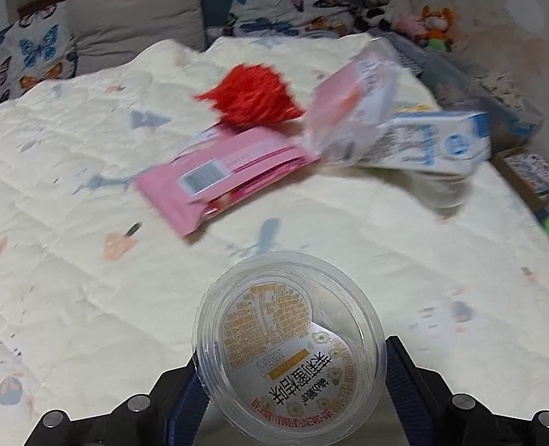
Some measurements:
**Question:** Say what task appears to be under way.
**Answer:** The gripper seems to be picking up or moving a round, clear-rimmed container with a printed label over a patterned cloth.

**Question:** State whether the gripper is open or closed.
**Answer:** The gripper appears to be closed around a round container.

**Question:** Which sits further from the lens, the spot at pixel (127, 413) or the spot located at (223, 176)? Tell me briefly.
**Answer:** Probably the spot located at (223, 176).

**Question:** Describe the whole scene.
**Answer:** A round, clear-rimmed container with a printed label is at the front, between the dark parts of a gripper. Behind it, on a pale quilted cloth with a blurry purple and blue pattern, lie a pink packet, a fluffy red item, a pink and white packet and a blue and white box. More of the patterned fabric and some clutter are visible at the back.

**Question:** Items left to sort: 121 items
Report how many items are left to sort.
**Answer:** 121 items

